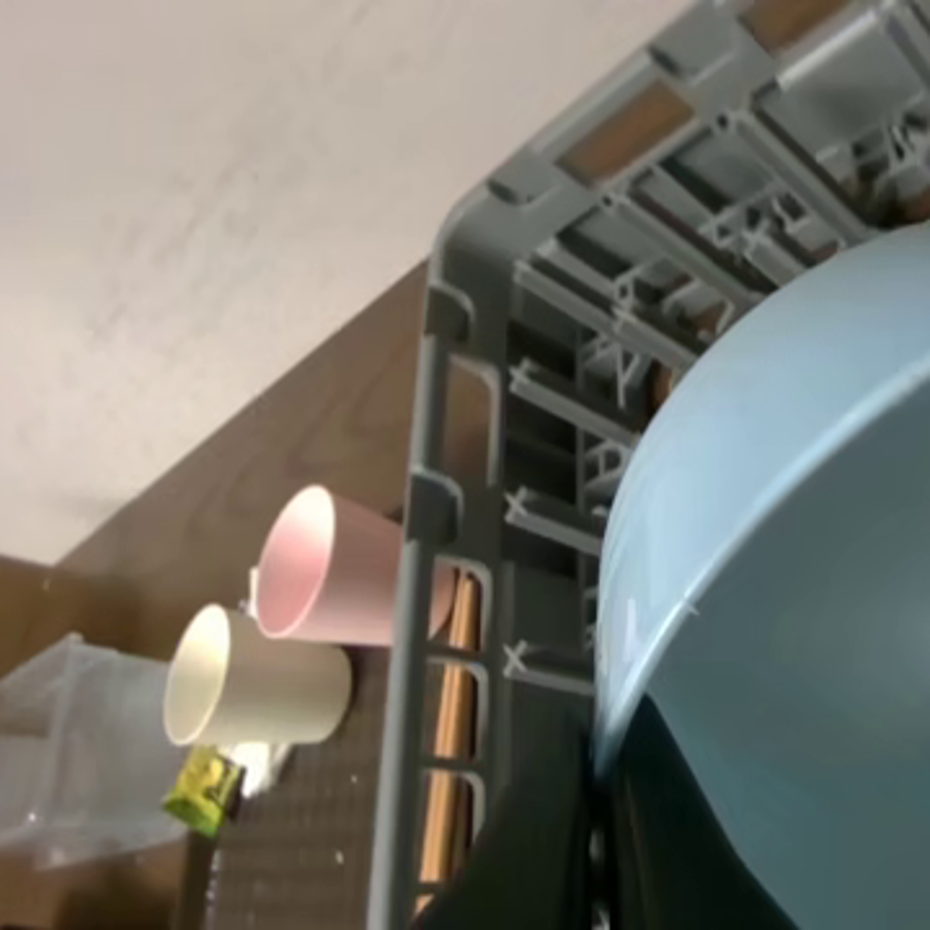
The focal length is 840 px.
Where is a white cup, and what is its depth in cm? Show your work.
Position in the image: (254, 688)
Edge pixels: (169, 674), (350, 674)
Size in pixels = 350 - 169 = 181 px
Physical size ≈ 10.4 cm
Distance from the camera = focal length · physical size / size in pixels = 840 · 10.4 / 181 = 48.3 cm
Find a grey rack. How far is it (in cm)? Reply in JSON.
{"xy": [838, 117], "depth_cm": 34.2}
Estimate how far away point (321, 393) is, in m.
0.69
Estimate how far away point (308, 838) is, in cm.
48.5
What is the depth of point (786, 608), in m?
0.14
